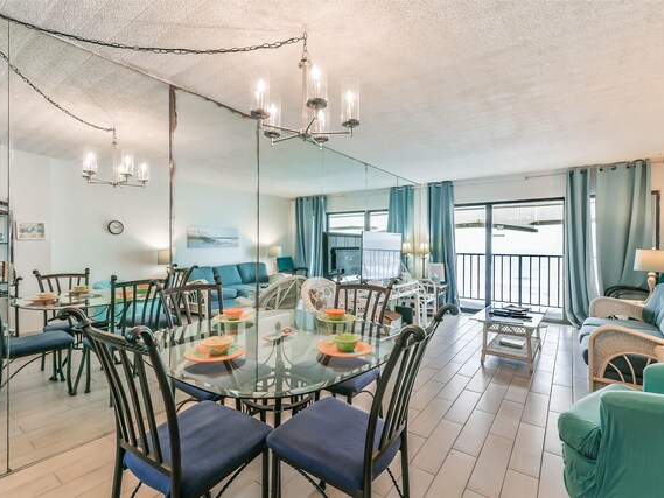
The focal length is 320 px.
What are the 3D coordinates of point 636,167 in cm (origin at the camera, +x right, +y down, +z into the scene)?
(413, -111, 443)

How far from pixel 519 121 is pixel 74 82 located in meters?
3.58

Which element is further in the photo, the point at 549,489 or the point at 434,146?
the point at 434,146

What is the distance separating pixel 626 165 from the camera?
177 inches

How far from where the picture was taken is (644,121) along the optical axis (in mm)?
3047

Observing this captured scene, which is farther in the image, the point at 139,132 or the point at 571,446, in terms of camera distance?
the point at 139,132

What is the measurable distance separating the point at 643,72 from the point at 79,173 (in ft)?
12.5

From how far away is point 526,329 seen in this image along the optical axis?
325 cm

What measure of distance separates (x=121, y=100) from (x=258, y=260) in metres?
1.79

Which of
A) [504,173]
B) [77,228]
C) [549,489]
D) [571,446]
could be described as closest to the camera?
[571,446]

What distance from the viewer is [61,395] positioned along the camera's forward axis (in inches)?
91.3

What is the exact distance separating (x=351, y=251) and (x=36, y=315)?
336 cm

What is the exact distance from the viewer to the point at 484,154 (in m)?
4.14

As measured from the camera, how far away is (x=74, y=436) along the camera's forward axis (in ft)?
6.47

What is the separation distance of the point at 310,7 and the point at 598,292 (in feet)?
17.6

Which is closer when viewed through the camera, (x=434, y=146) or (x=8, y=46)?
(x=8, y=46)

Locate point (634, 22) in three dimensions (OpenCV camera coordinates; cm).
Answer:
(154, -116, 166)

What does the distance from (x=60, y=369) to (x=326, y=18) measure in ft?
10.1

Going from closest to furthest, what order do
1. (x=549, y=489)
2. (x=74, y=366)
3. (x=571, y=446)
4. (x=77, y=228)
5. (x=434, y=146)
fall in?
(x=571, y=446), (x=549, y=489), (x=77, y=228), (x=74, y=366), (x=434, y=146)

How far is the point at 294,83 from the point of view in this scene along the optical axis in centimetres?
228

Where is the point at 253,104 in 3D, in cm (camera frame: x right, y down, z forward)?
(-42, -78, 172)

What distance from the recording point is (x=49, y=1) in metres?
1.50

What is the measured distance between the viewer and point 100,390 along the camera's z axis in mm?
2461
